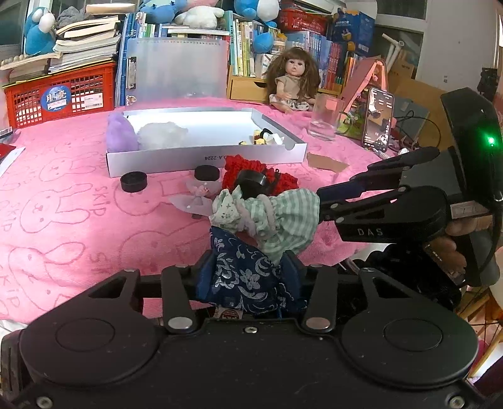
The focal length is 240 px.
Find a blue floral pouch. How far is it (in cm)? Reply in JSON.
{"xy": [245, 267], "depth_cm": 13.6}
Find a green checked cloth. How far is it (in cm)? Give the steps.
Pixel: (283, 216)
Opposite edges: (210, 223), (316, 228)
Size in the image = √((316 - 210)² + (228 - 223)²) = 106 px
Actual size ≈ 8.7 cm
Distance from the camera = focal length · actual size / size in the image = 240 · 8.7 / 106 = 19.7 cm
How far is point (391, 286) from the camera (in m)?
0.075
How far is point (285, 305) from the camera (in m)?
0.126
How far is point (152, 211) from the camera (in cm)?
23.2
